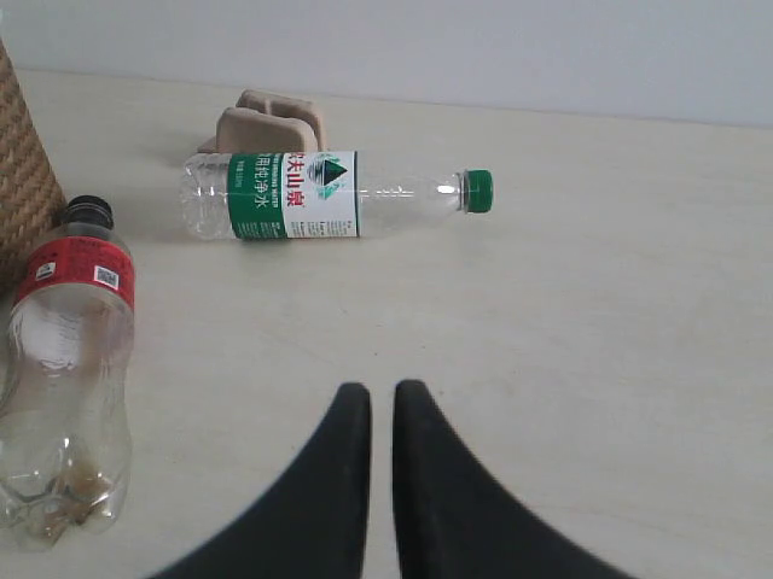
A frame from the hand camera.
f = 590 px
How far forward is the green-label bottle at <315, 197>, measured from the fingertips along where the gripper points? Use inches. 12.1
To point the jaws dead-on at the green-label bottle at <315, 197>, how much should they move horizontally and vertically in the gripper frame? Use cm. 4.5 to the left and 3.0 down
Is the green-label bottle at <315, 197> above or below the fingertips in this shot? above
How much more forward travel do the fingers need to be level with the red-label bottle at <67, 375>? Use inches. 7.3
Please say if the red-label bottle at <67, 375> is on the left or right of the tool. left
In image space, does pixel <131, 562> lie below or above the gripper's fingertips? below
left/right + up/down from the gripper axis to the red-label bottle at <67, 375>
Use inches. 6.7 to the left and 3.9 down
